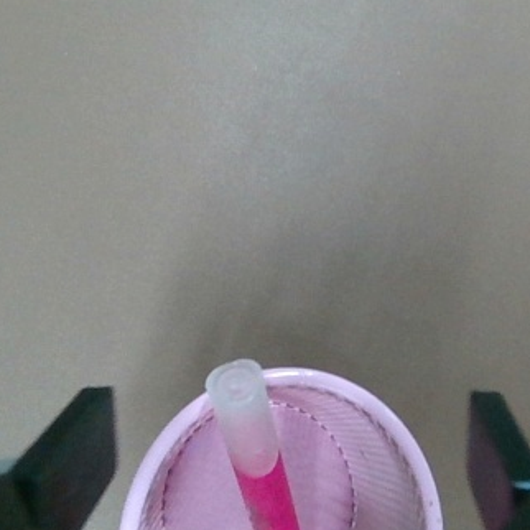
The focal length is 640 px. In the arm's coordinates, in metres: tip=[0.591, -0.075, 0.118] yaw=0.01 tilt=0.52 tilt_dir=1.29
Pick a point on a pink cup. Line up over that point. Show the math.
Pink cup: pixel (357, 471)
Going straight down, the gripper lands at: (287, 436)
Offset right in the picture ≈ 0.034 m
Offset up in the picture ≈ -0.010 m
Picture right, in the arm's axes = (cos(yaw), sin(yaw)) = (cos(0.01), sin(0.01)) = (1.000, 0.010)
Picture up, in the arm's axes = (-sin(yaw), cos(yaw)) = (-0.010, 1.000)
Move = offset right × picture right + offset up × picture up = 0.034 × (1.000, 0.010) + (-0.010) × (-0.010, 1.000) = (0.034, -0.010) m
New position = tip + move = (0.591, -0.075) + (0.034, -0.010) = (0.625, -0.085) m
Distance to move = √(0.034² + (-0.010)²) = 0.035 m
Lined up to begin with (within 0.02 m)? 0.035 ≥ 0.02, so no
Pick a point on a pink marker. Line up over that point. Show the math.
Pink marker: pixel (237, 390)
Going straight down, the gripper lands at: (287, 436)
Offset right in the picture ≈ -0.015 m
Offset up in the picture ≈ 0.011 m
Picture right, in the arm's axes = (cos(yaw), sin(yaw)) = (cos(0.01), sin(0.01)) = (1.000, 0.010)
Picture up, in the arm's axes = (-sin(yaw), cos(yaw)) = (-0.010, 1.000)
Move = offset right × picture right + offset up × picture up = -0.015 × (1.000, 0.010) + 0.011 × (-0.010, 1.000) = (-0.015, 0.011) m
New position = tip + move = (0.591, -0.075) + (-0.015, 0.011) = (0.576, -0.064) m
Distance to move = √((-0.015)² + 0.011²) = 0.019 m
Lined up to begin with (within 0.02 m)? 0.019 < 0.02, so yes
